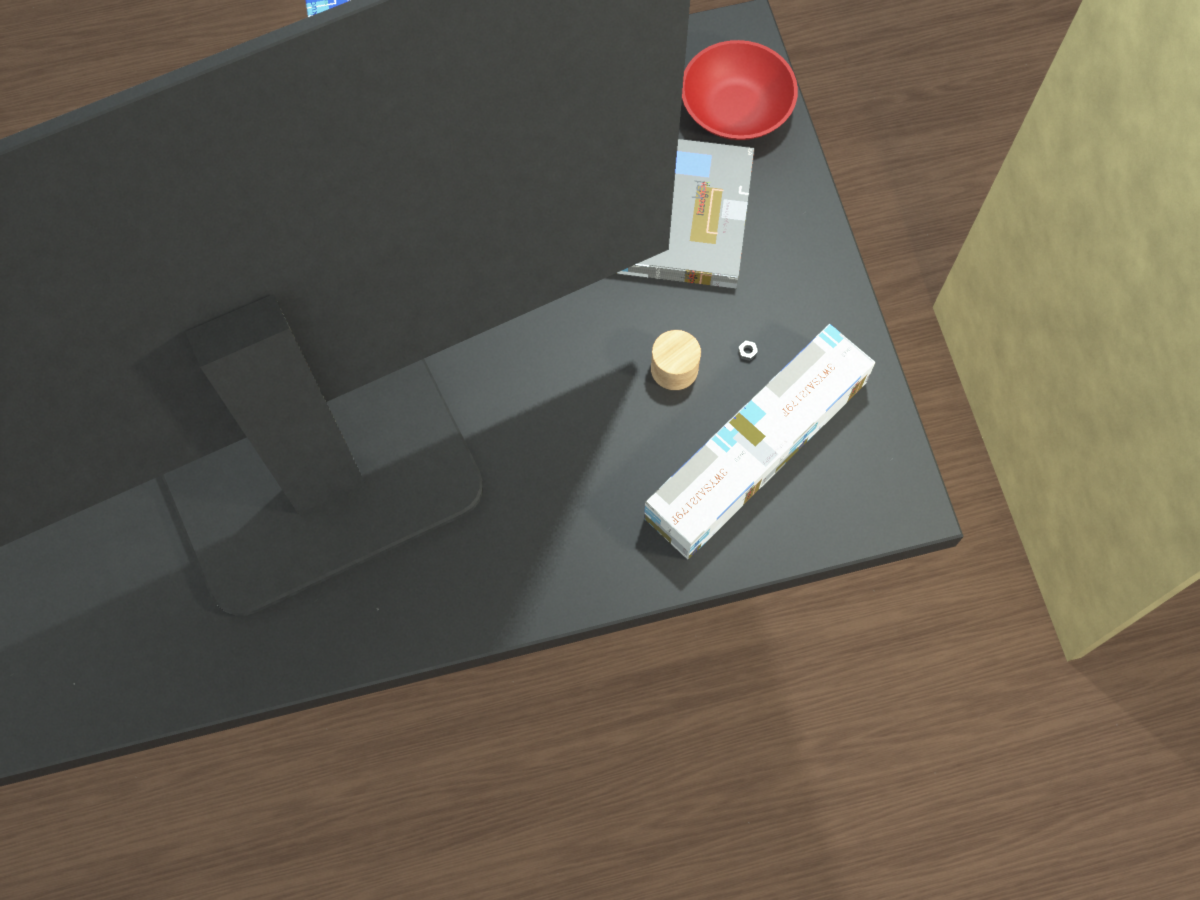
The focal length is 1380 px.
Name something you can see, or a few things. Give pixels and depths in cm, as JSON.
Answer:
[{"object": "cylinder", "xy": [675, 359], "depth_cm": 106.5}, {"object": "monitor", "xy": [331, 228], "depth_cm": 78.0}]

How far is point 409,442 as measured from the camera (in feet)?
3.49

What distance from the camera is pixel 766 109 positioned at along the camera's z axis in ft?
3.87

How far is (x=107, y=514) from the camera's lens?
105.6 cm

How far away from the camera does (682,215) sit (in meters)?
1.12

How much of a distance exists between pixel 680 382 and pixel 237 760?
38.95 inches

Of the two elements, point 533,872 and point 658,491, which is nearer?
point 658,491

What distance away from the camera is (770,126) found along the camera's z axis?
1.16 m

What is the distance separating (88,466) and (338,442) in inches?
6.56

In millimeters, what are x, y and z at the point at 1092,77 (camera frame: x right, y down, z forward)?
(496, -375, 1391)

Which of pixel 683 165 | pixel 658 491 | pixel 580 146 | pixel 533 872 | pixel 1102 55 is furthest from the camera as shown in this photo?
pixel 533 872

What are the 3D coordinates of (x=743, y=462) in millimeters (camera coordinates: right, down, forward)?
(106, 9, 1024)

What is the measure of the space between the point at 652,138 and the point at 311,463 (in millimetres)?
334

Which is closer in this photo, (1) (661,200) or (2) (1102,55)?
(1) (661,200)

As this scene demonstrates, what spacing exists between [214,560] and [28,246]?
403mm

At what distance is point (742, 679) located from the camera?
5.950 feet

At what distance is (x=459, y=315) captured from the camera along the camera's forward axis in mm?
944

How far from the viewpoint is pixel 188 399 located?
873mm
